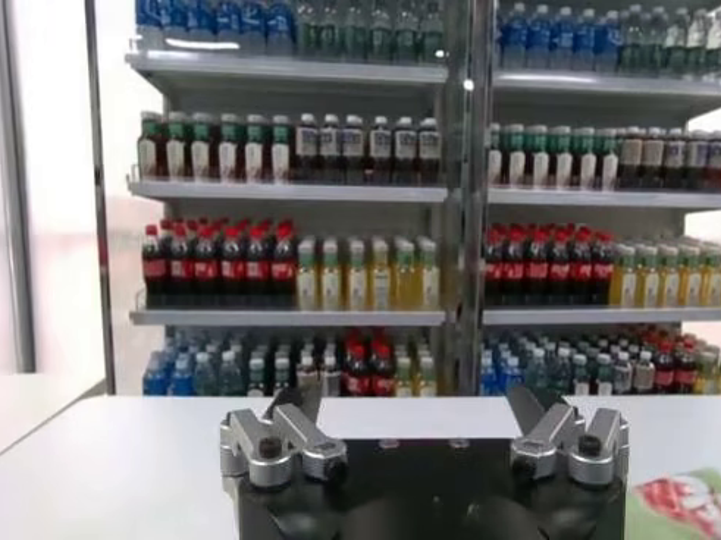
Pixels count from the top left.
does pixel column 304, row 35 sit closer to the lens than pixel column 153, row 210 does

Yes.

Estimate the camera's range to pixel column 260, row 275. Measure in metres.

Approx. 1.38 m.

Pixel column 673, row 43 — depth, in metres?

Approx. 1.43 m.

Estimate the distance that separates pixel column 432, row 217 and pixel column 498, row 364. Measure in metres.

Approx. 0.53 m.

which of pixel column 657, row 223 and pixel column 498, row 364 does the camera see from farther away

Pixel column 657, row 223.

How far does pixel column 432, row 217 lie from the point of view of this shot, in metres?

Approx. 1.63 m.

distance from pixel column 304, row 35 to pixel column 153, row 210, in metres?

Approx. 0.83 m.

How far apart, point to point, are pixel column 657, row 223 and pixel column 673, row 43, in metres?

Approx. 0.65 m.

